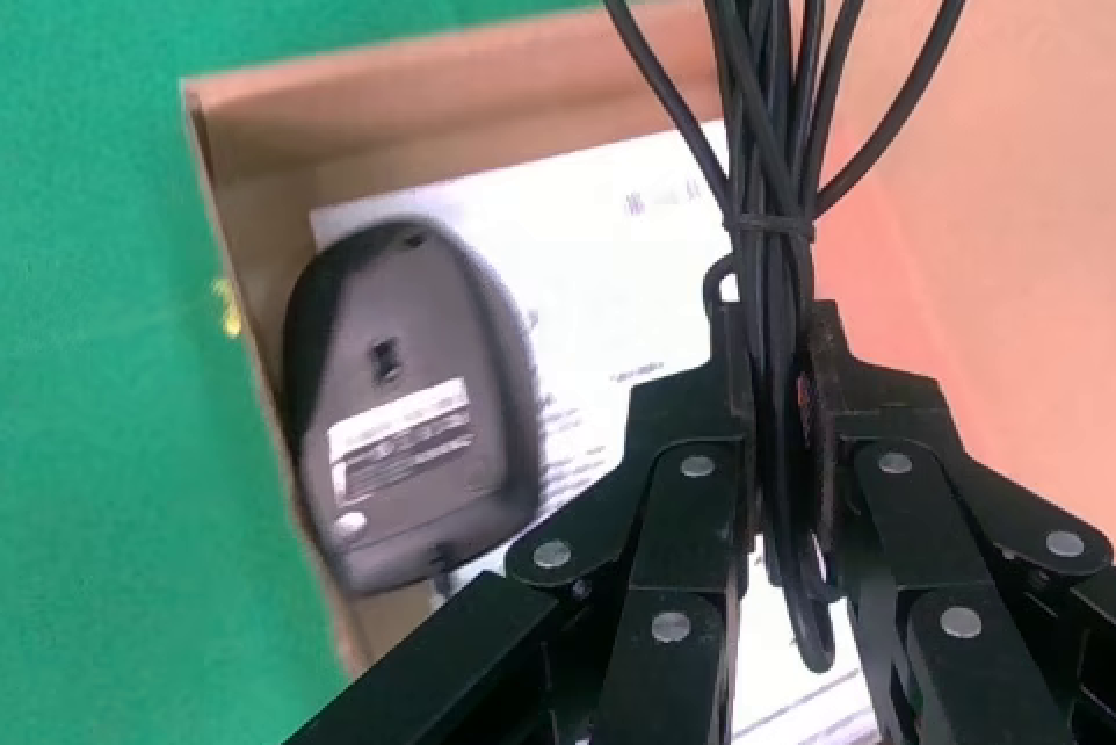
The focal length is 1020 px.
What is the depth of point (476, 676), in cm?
8.5
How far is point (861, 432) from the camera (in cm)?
12.2
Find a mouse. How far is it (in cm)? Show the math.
Pixel: (407, 363)
Edges: (377, 222), (441, 579)
Size in the image = √((441 - 377)² + (579 - 222)²) = 363 px
Real size ≈ 9.1 cm
Distance = focal length × real size / size in the image = 1020 × 9.1 / 363 = 25.6 cm
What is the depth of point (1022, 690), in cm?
8.1
